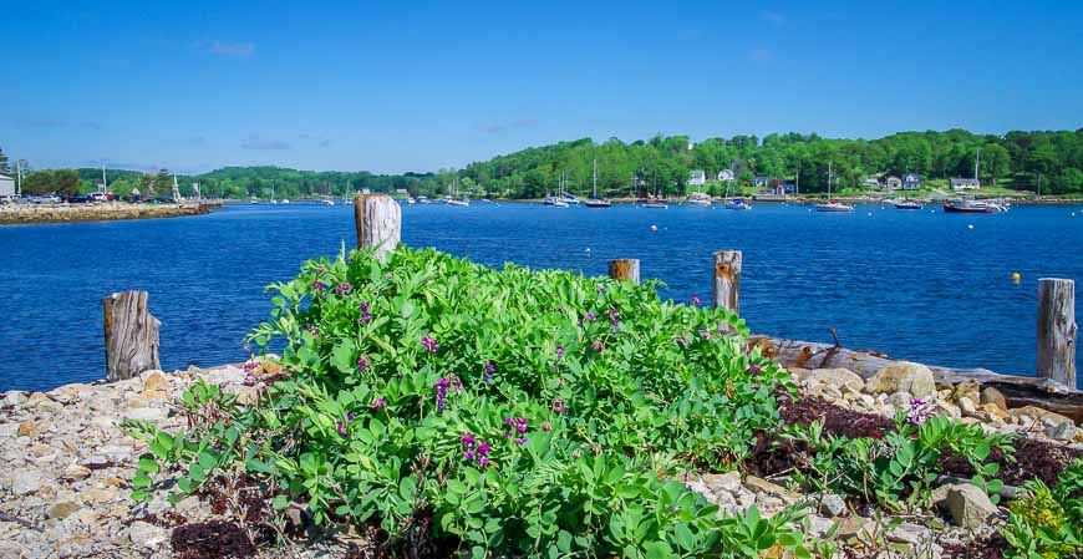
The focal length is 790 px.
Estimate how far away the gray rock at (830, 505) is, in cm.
498.4
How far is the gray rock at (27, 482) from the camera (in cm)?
616.0
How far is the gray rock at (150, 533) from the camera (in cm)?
507.0
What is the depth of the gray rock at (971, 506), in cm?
481.2
